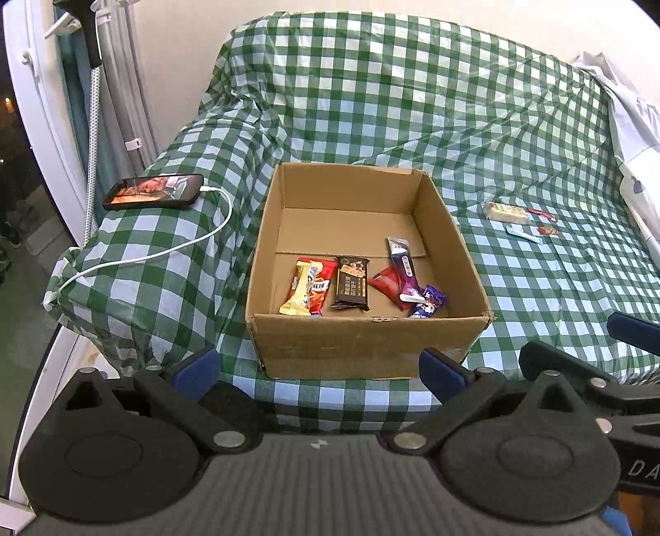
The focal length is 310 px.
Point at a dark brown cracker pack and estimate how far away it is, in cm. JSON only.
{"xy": [352, 283], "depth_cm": 45.1}
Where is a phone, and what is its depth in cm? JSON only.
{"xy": [155, 192], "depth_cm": 39.8}
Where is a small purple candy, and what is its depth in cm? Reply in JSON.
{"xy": [427, 303], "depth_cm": 42.2}
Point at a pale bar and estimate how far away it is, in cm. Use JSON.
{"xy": [505, 212], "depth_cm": 62.8}
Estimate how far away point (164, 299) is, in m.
0.321
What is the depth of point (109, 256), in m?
0.314
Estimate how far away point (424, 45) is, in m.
0.591
